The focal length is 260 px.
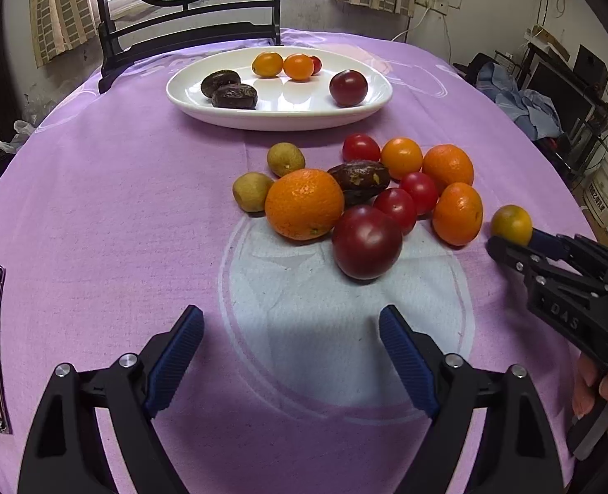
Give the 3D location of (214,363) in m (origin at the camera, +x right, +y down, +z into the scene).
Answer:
(-0.044, 0.058, 0.111)

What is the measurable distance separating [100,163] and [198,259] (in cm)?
16.8

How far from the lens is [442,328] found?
13.0cm

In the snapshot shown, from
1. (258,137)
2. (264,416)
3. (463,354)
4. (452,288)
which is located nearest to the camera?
(264,416)

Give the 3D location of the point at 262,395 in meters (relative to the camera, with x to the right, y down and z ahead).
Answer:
(-0.019, 0.071, 0.106)

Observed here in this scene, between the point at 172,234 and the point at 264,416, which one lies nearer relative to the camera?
the point at 264,416

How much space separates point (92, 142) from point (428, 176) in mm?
345

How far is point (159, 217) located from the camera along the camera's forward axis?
0.508 feet

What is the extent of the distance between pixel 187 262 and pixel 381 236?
110 mm

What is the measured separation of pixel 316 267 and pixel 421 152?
5.03 inches

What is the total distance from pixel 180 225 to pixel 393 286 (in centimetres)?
14.0

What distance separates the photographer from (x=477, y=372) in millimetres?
67

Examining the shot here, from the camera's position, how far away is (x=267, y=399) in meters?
0.105

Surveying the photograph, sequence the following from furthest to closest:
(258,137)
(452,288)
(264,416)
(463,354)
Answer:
1. (258,137)
2. (452,288)
3. (463,354)
4. (264,416)

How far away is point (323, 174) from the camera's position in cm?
13.3

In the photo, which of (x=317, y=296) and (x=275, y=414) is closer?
(x=275, y=414)

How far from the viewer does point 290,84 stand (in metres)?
0.270

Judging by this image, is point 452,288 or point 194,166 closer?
point 452,288

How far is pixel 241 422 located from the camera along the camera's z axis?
0.097 metres

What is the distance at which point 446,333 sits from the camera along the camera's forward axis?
129 millimetres

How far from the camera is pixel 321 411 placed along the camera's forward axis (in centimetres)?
10.3

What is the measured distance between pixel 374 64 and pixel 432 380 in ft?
1.495

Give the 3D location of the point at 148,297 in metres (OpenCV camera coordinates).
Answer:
(-0.089, 0.029, 0.125)
